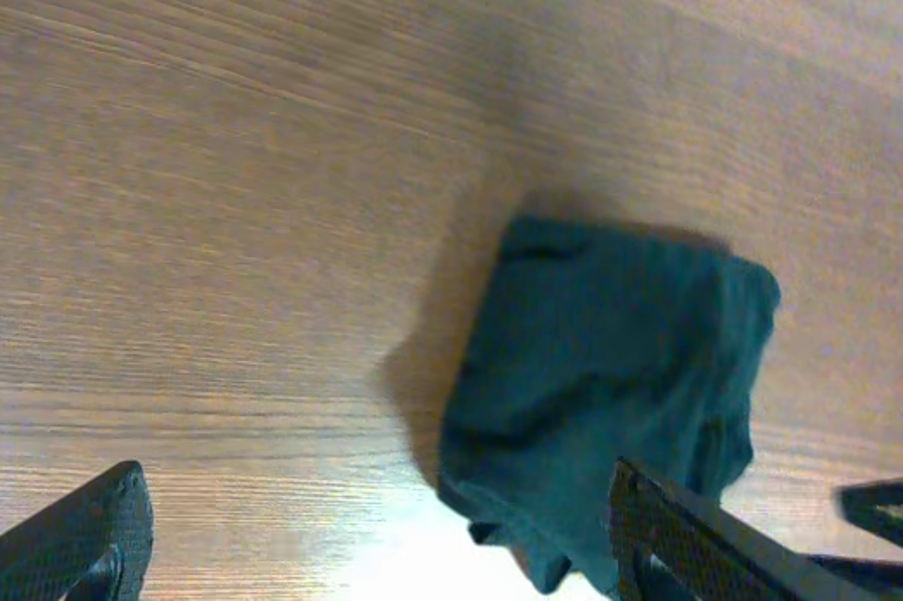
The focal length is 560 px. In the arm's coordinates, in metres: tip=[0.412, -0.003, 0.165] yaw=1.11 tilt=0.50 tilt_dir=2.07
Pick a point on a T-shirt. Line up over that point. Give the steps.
T-shirt: at (608, 410)
Where the gripper would land: (267, 344)
Gap right in the image ~ 0.171 m
Gap up in the image ~ -0.037 m
Image right, in the arm's axes = (cos(yaw), sin(yaw)) = (cos(1.11), sin(1.11)) = (0.445, 0.896)
Image up, in the arm's axes = (-sin(yaw), cos(yaw)) = (-0.896, 0.445)
Move = gap right * image right + gap up * image up = 0.171 * (0.445, 0.896) + (-0.037) * (-0.896, 0.445) = (0.109, 0.137) m
Target = tip + move = (0.412, -0.003) + (0.109, 0.137) = (0.521, 0.134) m
Distance to move = sqrt(0.109**2 + 0.137**2) = 0.175 m
Lined up to begin with (within 0.02 m)? 0.175 >= 0.02, so no
